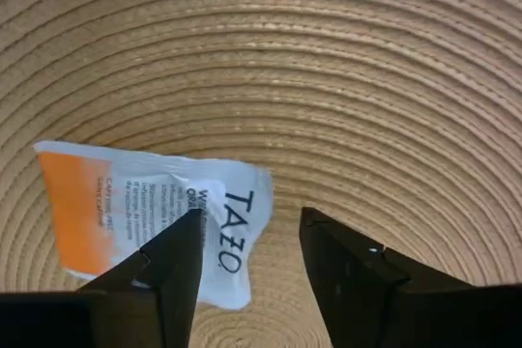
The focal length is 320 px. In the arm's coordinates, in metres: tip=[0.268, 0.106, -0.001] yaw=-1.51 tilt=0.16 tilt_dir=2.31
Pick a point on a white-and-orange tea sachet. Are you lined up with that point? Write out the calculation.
White-and-orange tea sachet: at (152, 217)
Where the gripper would land: (259, 217)
Error right in the picture ≈ -0.038 m
Error up in the picture ≈ -0.002 m
Picture right, in the arm's axes = (cos(yaw), sin(yaw)) = (cos(-1.51), sin(-1.51)) = (0.061, -0.998)
Picture up, in the arm's axes = (-sin(yaw), cos(yaw)) = (0.998, 0.061)
Move = error right * picture right + error up * picture up = -0.038 * (0.061, -0.998) + (-0.002) * (0.998, 0.061) = (-0.004, 0.038) m
New position = tip + move = (0.268, 0.106) + (-0.004, 0.038) = (0.264, 0.144) m
Distance to move = sqrt((-0.004)^2 + 0.038^2) = 0.038 m
Lined up (within 0.02 m)? 0.038 >= 0.02, so no
